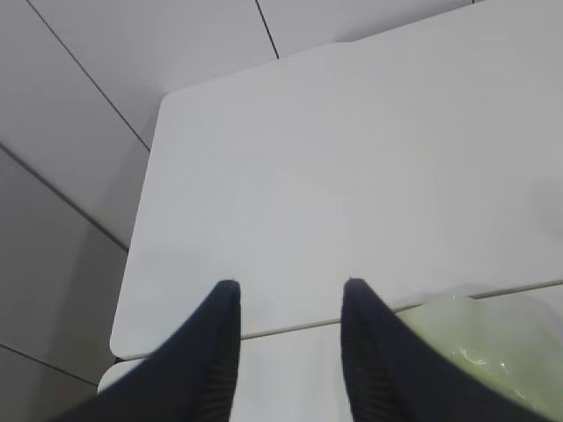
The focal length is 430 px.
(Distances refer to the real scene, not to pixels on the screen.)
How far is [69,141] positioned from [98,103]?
15.7 cm

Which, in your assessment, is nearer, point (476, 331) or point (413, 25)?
point (476, 331)

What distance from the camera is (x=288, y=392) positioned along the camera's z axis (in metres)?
0.514

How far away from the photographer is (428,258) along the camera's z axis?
1.840 ft

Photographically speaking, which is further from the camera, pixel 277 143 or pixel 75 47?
pixel 75 47

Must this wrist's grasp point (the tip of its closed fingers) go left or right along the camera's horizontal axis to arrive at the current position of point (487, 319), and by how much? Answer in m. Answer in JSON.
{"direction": "right", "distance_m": 0.211}

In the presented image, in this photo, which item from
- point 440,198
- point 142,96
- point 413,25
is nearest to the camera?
point 440,198

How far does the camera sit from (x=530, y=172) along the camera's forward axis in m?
0.590

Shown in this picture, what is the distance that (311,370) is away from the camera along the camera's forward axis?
1.709 ft

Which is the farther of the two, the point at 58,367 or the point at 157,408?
the point at 58,367

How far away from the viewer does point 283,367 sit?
53.5 cm

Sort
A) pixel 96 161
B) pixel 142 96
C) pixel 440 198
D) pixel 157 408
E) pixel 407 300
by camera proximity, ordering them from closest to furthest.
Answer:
1. pixel 157 408
2. pixel 407 300
3. pixel 440 198
4. pixel 142 96
5. pixel 96 161

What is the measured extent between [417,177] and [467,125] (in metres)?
0.122

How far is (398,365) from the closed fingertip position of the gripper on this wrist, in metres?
0.047

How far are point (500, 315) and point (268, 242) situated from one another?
1.075 feet

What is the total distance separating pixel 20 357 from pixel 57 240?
1.028 feet

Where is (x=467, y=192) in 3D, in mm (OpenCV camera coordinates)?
(256, -5, 602)

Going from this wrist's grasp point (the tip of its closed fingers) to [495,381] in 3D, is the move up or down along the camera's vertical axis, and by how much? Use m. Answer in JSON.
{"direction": "down", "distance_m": 0.159}

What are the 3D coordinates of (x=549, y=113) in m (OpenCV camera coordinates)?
(0.391, -0.121, 0.638)

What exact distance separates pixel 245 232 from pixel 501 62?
1.677ft

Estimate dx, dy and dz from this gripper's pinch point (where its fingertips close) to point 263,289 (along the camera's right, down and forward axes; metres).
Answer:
(-0.029, 0.100, 0.490)

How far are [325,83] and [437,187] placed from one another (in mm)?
339

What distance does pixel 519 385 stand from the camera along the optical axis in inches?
17.24

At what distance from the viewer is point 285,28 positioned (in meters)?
0.893

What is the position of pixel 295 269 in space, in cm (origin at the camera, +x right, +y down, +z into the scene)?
(1.9, 10.4, 61.4)

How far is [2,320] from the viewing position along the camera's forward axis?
1.034 m

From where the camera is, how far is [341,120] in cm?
77.1
